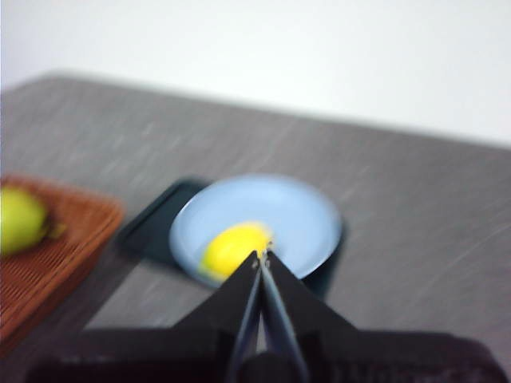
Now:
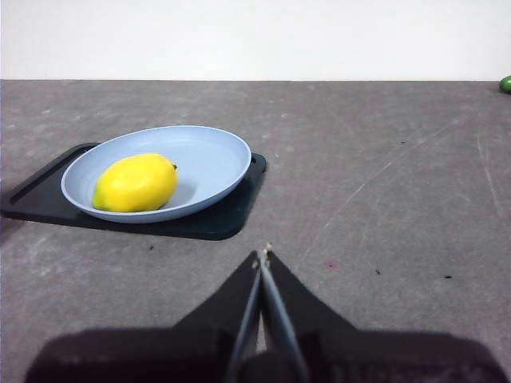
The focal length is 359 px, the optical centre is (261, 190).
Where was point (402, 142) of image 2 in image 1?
[485, 225]
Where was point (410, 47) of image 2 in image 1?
[505, 109]
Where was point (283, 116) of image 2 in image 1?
[364, 170]
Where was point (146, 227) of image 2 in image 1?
hidden
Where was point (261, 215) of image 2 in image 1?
[341, 293]
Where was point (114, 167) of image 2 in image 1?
[223, 235]
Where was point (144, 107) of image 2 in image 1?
[233, 138]
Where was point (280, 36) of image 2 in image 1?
[371, 80]
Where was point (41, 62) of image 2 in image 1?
[142, 73]
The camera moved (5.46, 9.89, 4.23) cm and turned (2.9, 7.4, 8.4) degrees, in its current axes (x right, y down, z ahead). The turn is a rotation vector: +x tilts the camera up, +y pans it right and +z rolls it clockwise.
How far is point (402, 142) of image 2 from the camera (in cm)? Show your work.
Match in image 1: (485, 225)
Lens distortion: small
Corrected for the turn = (485, 225) rotated by (-2.9, -7.4, -8.4) degrees = (430, 213)
Shift in y = 213 - 142 = 71 px
Pixels from centre = 213 - 190 = 23 px
Depth = (focal length · move down - pixels from centre · move ahead) / shift = (359 · 9.89 - 23 · 4.23) / 71 = (3550.51 - 97.29) / 71 = 3453.22 / 71 = 48.6 cm
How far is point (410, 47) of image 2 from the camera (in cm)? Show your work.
Match in image 1: (505, 109)
Lens distortion: small
Corrected for the turn = (505, 109) rotated by (-2.9, -7.4, -8.4) degrees = (429, 104)
Shift in y = 104 - 47 = 57 px
Pixels from centre = 104 - 190 = -86 px
Depth = (focal length · move down - pixels from centre · move ahead) / shift = (359 · 9.89 - (-86) · 4.23) / 57 = (3550.51 - (-363.78)) / 57 = 3914.29 / 57 = 68.7 cm
